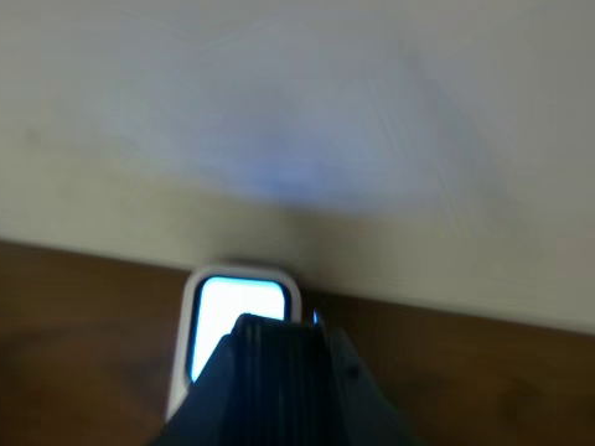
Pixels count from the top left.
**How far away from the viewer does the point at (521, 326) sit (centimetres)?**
It's about 43.1 centimetres away.

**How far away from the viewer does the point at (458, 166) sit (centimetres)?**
It's about 28.3 centimetres away.

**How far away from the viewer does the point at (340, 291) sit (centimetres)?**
It's about 41.8 centimetres away.

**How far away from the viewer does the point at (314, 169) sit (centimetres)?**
It's about 29.1 centimetres away.

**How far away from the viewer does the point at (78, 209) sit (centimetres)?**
It's about 34.2 centimetres away.

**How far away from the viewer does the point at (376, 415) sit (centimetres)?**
It's about 6.1 centimetres away.

